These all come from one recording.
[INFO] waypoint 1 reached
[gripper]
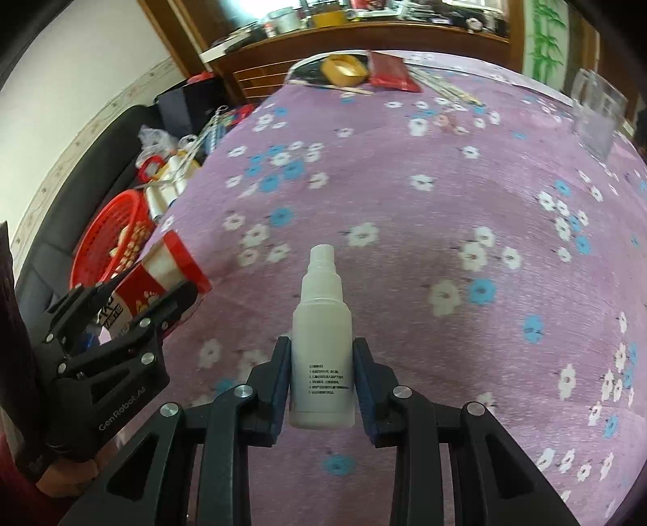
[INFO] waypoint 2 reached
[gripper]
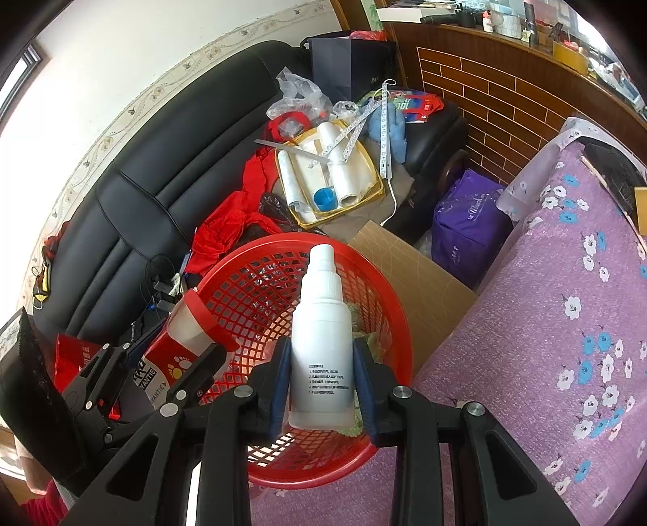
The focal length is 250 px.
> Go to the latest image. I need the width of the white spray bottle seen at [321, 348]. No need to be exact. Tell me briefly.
roughly 3cm
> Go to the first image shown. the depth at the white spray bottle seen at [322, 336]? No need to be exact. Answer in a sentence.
It's 11cm away.
